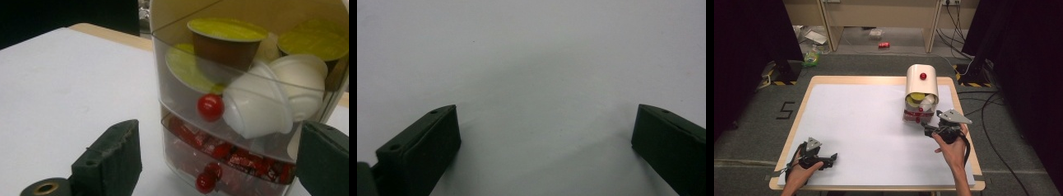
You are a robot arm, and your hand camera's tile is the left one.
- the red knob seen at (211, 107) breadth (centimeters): 1.6
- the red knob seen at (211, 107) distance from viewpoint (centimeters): 14.1
